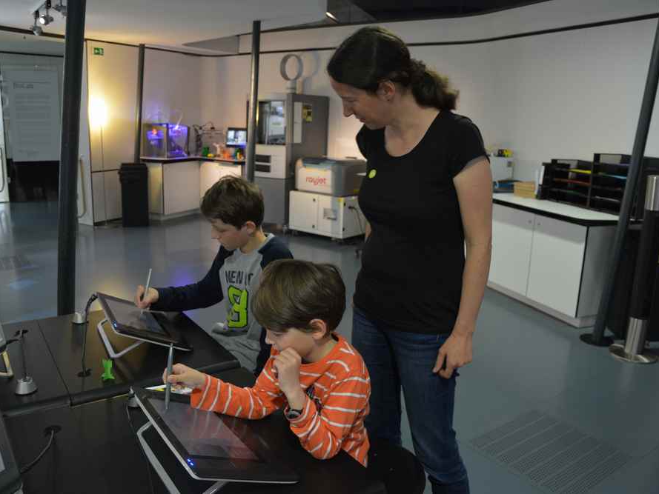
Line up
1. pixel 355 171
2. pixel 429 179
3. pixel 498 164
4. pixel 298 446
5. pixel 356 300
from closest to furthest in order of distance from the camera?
pixel 298 446, pixel 429 179, pixel 356 300, pixel 498 164, pixel 355 171

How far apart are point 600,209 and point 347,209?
305cm

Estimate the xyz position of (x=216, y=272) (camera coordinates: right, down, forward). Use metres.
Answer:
(-0.42, 0.10, 2.03)

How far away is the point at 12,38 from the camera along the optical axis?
695 cm

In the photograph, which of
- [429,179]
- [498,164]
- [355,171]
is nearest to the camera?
[429,179]

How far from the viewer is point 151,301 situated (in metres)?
1.91

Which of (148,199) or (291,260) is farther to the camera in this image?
(148,199)

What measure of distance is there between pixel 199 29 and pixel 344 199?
8.32 ft

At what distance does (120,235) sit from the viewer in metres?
6.79

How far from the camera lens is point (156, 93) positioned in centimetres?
802

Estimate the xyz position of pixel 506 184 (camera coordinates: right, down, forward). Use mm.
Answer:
(1762, -627, 5280)

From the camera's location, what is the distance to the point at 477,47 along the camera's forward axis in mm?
5920

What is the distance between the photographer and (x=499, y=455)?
241 centimetres

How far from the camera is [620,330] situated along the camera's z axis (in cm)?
390

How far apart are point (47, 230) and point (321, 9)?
14.8 feet

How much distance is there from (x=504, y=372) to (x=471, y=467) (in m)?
1.08

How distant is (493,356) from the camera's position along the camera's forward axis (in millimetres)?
3506

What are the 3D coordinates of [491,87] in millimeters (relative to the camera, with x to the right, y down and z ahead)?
(1761, -1727, 5760)

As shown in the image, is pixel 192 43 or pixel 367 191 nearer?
pixel 367 191

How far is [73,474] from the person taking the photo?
1.08m

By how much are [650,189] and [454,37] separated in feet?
11.6

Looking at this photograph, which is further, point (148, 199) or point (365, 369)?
point (148, 199)

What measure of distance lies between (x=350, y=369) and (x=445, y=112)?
2.29ft
